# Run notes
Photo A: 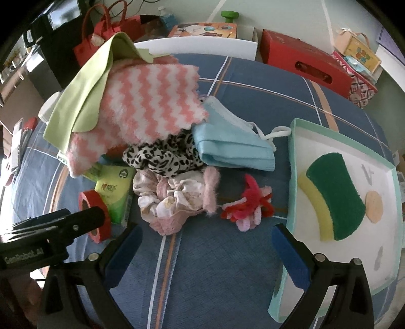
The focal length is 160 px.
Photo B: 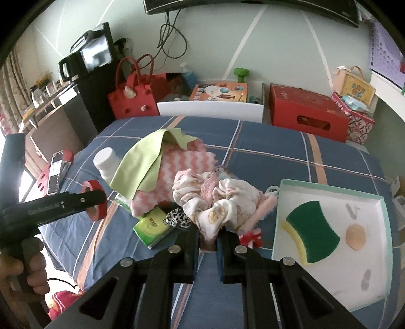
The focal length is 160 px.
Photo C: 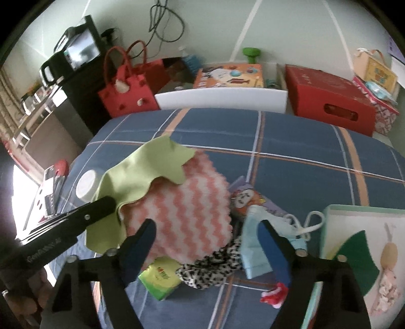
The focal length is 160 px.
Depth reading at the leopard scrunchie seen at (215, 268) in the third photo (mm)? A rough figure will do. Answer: 155 mm.
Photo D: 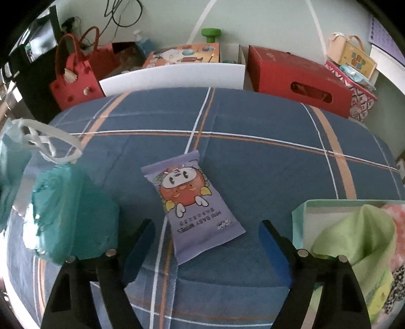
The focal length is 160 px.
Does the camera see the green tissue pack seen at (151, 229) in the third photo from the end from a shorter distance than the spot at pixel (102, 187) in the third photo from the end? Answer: Yes
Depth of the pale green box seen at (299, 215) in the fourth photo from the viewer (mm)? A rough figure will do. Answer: It's roughly 117 mm from the lens.
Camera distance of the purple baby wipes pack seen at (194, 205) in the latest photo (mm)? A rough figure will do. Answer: It's about 144 mm away.
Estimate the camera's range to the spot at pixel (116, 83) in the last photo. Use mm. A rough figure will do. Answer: Estimated at 319 mm.
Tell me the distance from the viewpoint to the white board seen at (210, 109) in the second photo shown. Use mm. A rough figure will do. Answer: 505 mm from the camera.
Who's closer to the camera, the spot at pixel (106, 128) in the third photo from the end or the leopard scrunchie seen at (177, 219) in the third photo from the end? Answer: It looks like the leopard scrunchie seen at (177, 219) in the third photo from the end is nearer.
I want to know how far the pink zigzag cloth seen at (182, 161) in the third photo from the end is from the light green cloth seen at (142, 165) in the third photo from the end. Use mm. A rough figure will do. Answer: approx 60 mm
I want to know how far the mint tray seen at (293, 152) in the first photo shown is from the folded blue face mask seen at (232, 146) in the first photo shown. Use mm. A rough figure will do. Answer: ~73 mm
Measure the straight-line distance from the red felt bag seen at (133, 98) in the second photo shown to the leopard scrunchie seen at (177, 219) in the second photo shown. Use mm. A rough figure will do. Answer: Roughly 614 mm in a straight line.
